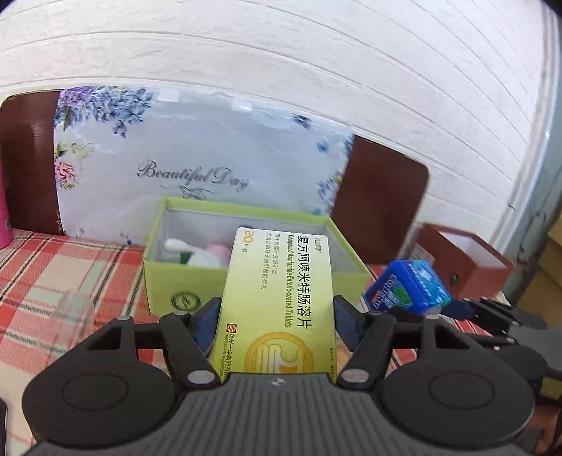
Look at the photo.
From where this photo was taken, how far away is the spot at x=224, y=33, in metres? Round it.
0.29
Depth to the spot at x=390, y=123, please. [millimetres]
417
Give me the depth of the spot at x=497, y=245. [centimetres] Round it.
68
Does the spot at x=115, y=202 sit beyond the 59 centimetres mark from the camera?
Nope.
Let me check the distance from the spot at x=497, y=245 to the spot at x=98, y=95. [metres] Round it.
1.14
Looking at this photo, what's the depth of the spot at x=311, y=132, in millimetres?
376
